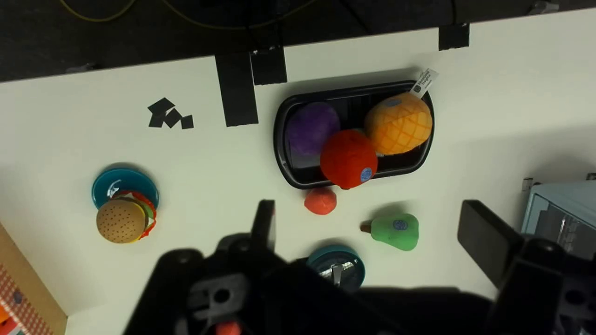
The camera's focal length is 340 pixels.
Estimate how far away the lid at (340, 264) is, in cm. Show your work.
Real size ≈ 10.8 cm
Edge pixels: (315, 249), (364, 278)
Size in pixels = sqrt((364 - 315)^2 + (278 - 249)^2) = 57 px
Depth = focal length * real size / size in pixels = 340 * 10.8 / 57 = 64.4 cm
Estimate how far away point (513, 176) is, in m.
0.635
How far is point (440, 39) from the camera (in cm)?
51.8
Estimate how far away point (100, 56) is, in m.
1.221
